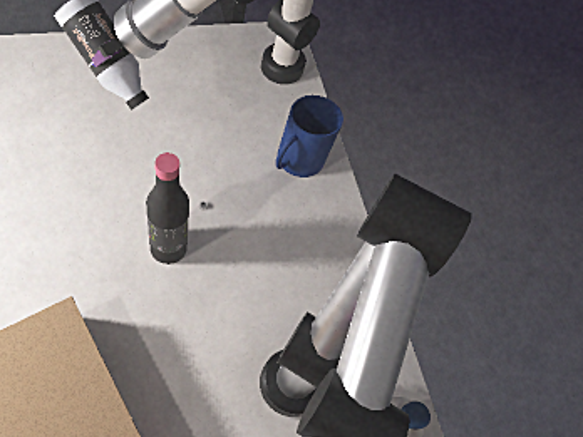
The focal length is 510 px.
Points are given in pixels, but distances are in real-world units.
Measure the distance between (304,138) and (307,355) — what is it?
0.392 m

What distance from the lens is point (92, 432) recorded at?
1.842 feet

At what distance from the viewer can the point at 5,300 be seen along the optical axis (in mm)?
697

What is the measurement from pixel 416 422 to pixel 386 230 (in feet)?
0.870

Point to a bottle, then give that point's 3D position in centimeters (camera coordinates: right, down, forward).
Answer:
[168,211], at (-16.4, -0.7, 65.6)

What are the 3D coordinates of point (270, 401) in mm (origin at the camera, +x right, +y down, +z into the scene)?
(-30, 250, 684)

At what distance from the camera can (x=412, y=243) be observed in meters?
0.462

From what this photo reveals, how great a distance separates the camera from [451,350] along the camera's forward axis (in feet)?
5.076

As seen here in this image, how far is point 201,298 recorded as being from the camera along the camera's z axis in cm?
76.6

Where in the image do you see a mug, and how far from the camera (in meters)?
(304,144), 0.845 meters

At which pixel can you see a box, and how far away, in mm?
[41,409], 560 mm

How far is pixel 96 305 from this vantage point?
724 millimetres

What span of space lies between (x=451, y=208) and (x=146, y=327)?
467 millimetres

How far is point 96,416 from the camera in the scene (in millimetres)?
571

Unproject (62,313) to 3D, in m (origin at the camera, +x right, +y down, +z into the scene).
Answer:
(-0.298, 0.126, 0.622)

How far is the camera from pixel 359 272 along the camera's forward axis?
0.506 meters
